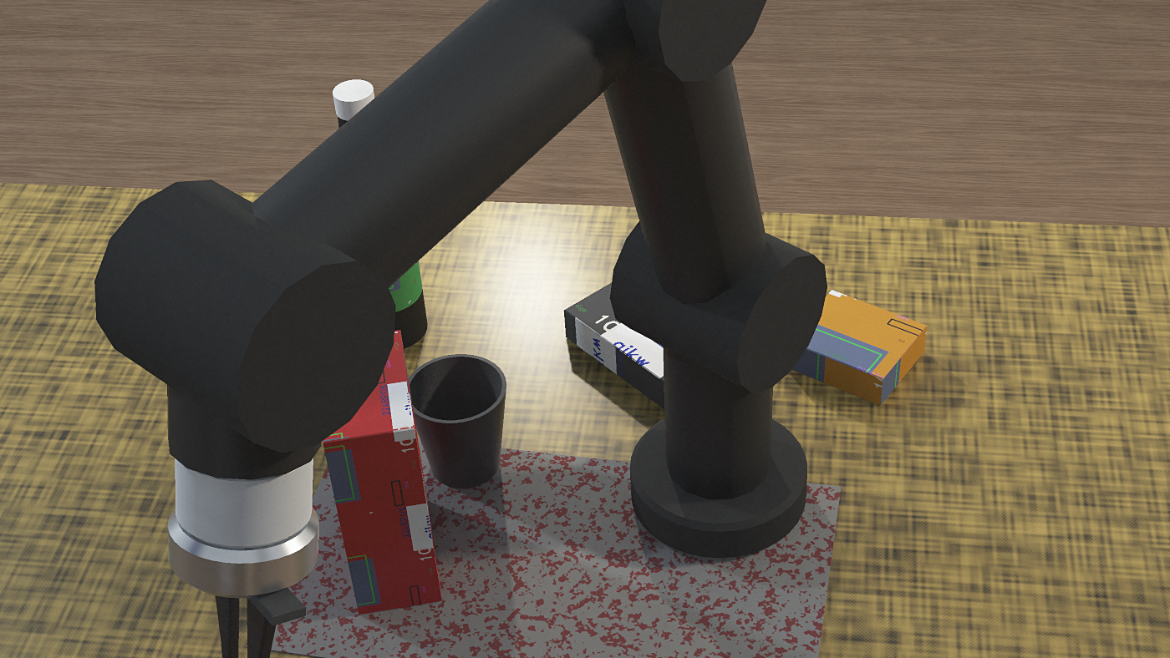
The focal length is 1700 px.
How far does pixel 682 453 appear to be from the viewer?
1.18 m

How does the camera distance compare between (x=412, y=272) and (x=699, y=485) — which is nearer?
(x=699, y=485)

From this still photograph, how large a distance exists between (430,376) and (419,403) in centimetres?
2.2

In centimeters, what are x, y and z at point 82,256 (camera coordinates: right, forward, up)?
(-44.5, 150.3, 6.4)

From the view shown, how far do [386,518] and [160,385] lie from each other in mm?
337

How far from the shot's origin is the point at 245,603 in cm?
118.7

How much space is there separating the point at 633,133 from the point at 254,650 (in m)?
0.35

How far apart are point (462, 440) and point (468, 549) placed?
78 mm

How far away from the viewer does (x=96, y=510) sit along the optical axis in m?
1.26

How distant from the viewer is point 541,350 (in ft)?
4.51

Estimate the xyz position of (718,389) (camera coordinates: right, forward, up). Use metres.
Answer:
(0.088, 1.123, -0.040)

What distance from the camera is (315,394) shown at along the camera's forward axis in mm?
790

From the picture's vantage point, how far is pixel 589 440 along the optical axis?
1293 millimetres

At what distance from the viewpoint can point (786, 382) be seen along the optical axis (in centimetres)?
133.2

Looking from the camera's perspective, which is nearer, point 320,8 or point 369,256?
point 369,256

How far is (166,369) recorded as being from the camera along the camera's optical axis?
2.574 ft
